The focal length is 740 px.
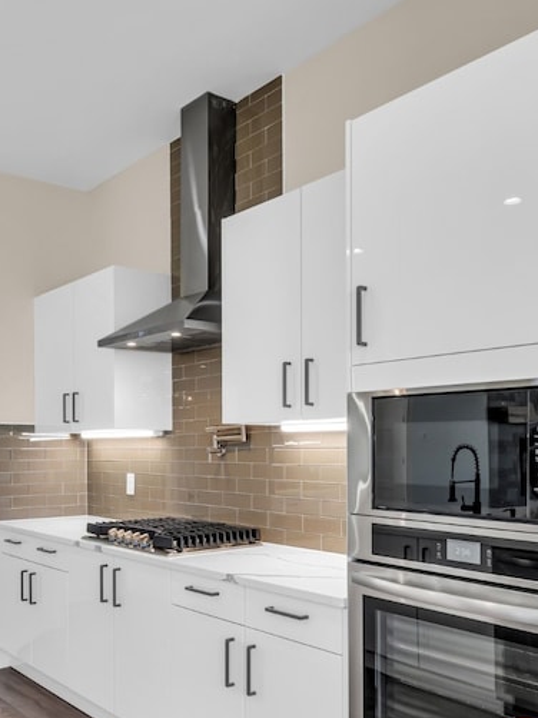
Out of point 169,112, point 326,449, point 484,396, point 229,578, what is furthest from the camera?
point 169,112

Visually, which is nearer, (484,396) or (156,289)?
(484,396)

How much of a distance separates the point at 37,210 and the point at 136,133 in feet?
3.40

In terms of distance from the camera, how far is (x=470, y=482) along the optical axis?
1.88m

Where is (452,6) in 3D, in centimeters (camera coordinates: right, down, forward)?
(64, -122, 282)

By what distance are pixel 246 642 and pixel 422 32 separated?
2.29m

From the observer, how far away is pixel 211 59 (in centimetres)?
341

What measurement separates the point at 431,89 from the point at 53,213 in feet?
10.8

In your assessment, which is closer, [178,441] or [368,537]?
[368,537]

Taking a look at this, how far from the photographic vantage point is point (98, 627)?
3301 mm

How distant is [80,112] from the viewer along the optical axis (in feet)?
12.7

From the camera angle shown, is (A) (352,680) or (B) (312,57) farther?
(B) (312,57)

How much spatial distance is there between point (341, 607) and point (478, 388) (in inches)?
30.6

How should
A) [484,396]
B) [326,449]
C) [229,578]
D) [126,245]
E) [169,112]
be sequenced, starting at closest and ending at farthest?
1. [484,396]
2. [229,578]
3. [326,449]
4. [169,112]
5. [126,245]

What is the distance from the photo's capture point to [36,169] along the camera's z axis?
463 cm

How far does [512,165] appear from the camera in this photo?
1.89m

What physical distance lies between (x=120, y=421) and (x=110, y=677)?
1.28 m

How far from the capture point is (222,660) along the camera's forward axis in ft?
8.43

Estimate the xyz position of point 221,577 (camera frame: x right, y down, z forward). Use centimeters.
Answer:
(-17, 78, 260)

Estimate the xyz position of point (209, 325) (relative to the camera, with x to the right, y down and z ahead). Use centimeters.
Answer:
(-27, -14, 334)

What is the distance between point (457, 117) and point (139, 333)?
189 cm

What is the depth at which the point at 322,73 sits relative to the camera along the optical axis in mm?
3323

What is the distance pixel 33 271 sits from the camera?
15.6 feet
